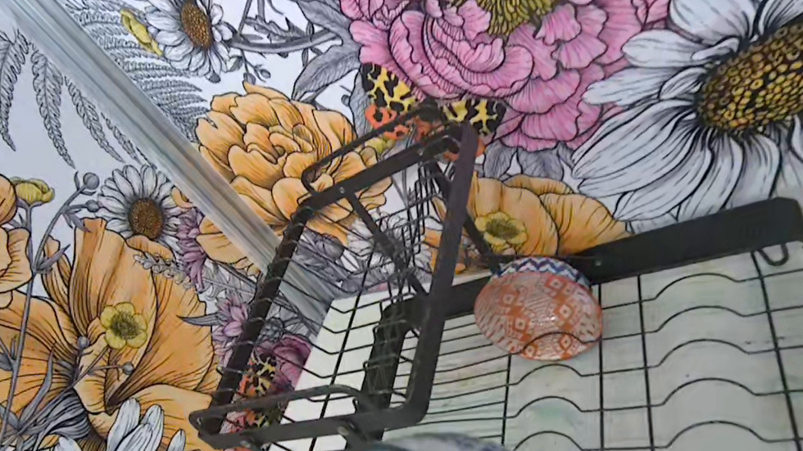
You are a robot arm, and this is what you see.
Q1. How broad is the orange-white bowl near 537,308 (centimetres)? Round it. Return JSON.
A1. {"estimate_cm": 11}

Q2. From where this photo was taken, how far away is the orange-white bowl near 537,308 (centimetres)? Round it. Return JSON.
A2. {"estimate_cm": 50}

